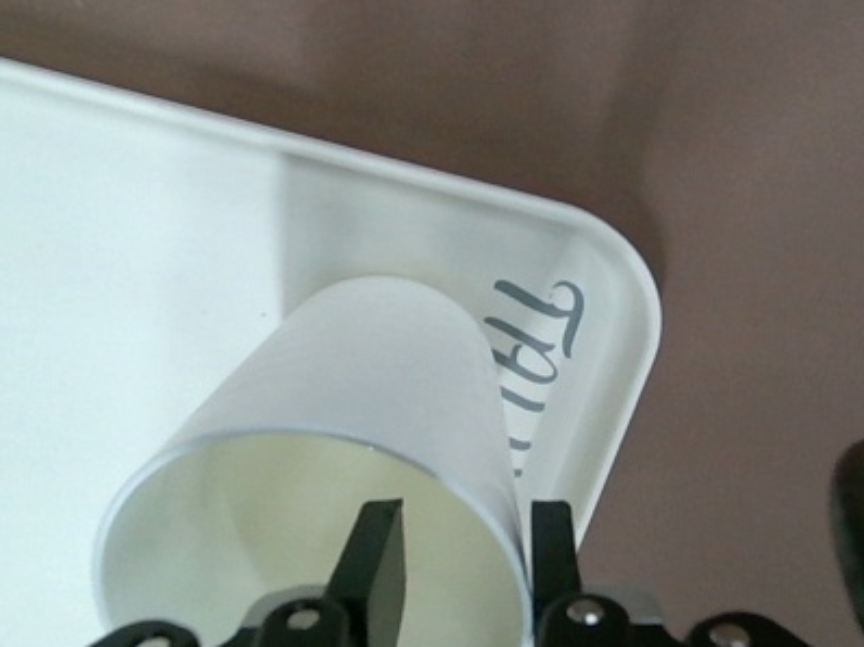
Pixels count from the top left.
### Please say if the cup at (x=365, y=391) is on the left or right of the tool.
left

### To line the tool tip up with the cup at (x=365, y=391), do you move up or down in the image?
up

### Need depth of the cup at (x=365, y=391) from the camera.
5.7 inches

